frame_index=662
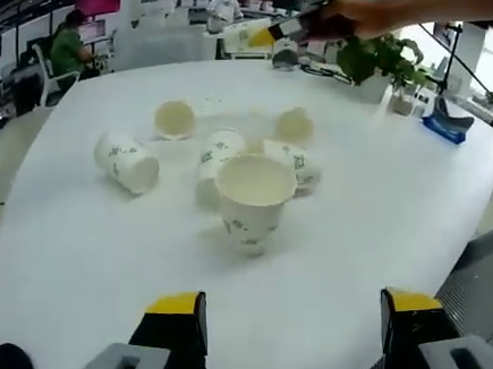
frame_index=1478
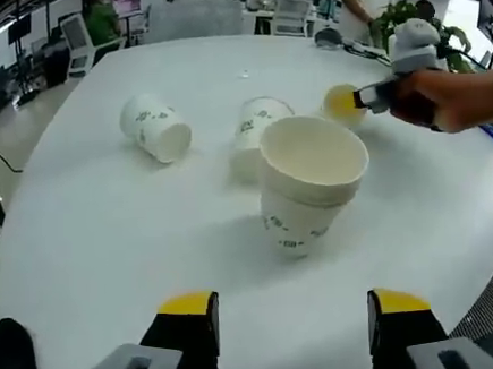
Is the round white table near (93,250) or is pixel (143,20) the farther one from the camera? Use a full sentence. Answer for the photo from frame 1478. For the round white table near (93,250) versus pixel (143,20), the deeper object is pixel (143,20).
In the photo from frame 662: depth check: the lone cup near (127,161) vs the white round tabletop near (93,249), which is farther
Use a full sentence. Looking at the lone cup near (127,161) and the white round tabletop near (93,249), the one further back is the lone cup.
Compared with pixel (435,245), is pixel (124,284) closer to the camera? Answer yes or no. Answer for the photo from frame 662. Yes
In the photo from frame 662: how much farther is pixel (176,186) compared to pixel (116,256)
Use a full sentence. Along the depth axis, pixel (176,186) lies beyond pixel (116,256) by 9.6 cm.
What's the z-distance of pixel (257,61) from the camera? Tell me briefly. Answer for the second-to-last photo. The distance from the camera to pixel (257,61) is 108.9 cm.
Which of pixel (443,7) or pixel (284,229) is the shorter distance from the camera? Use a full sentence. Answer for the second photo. Between pixel (284,229) and pixel (443,7), the nearer to the camera turns out to be pixel (284,229).
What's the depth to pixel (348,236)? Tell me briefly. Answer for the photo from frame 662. The depth of pixel (348,236) is 27.5 cm.
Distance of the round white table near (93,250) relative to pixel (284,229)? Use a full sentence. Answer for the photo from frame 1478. Between pixel (284,229) and the round white table near (93,250), the distance is 19.0 cm.
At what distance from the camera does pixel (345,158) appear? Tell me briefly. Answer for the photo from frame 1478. Pixel (345,158) appears at a camera distance of 15.9 cm.
